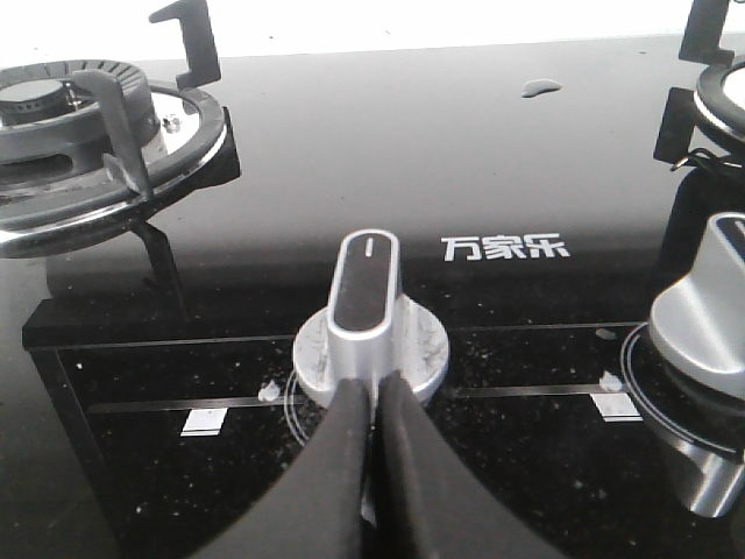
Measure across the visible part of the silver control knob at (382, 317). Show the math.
Actual size ≈ 3.6 cm
Endpoints: (311, 317), (435, 317)
Size in pixels = 435 - 311 = 124 px
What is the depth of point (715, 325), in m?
0.16
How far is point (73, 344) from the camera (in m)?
0.20
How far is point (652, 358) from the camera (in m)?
0.18
